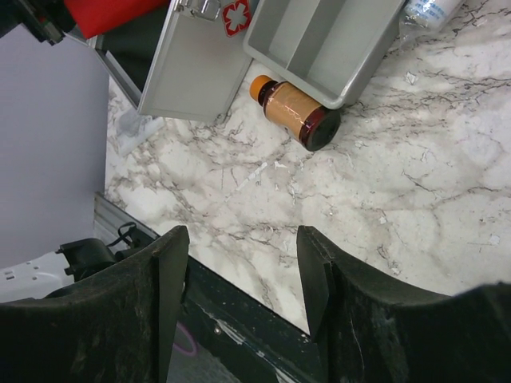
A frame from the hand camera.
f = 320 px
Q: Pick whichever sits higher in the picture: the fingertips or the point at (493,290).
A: the fingertips
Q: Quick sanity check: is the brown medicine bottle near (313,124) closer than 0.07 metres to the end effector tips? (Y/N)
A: N
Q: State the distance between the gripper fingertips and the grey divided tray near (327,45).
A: 23.8 centimetres
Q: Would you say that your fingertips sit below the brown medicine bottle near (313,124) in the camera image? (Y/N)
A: Y
